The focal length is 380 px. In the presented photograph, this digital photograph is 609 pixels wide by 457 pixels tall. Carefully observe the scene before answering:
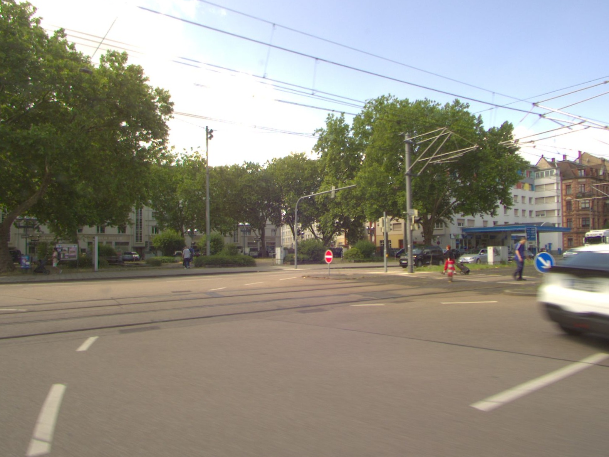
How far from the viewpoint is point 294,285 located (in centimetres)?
1460

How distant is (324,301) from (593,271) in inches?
245

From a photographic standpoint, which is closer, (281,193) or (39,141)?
(39,141)

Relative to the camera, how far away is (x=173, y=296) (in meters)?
11.2

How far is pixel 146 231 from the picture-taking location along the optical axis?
7804 centimetres

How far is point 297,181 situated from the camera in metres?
69.9

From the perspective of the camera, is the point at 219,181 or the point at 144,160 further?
the point at 219,181

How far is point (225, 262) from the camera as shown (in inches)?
1249

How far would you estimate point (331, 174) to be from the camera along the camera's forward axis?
59228 millimetres

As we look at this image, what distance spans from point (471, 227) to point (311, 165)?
106 ft

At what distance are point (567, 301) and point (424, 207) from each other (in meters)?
40.1

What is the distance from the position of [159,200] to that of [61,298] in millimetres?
48471

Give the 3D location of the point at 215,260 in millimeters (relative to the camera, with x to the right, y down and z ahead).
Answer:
(-7390, 2578, 31260)

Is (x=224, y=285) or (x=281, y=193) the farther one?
(x=281, y=193)

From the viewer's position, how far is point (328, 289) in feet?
42.4

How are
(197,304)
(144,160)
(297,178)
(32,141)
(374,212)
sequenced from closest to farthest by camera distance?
(197,304)
(32,141)
(144,160)
(374,212)
(297,178)

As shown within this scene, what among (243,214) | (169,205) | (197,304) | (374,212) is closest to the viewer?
(197,304)

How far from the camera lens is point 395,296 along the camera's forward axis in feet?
36.2

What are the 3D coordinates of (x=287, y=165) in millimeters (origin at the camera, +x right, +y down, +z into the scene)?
(-2887, -10429, 65379)

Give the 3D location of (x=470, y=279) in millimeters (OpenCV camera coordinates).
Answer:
(7423, 2196, 17153)

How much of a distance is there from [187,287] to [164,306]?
5051 mm

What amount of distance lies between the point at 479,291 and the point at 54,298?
1313cm

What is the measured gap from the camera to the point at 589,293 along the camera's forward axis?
17.1ft
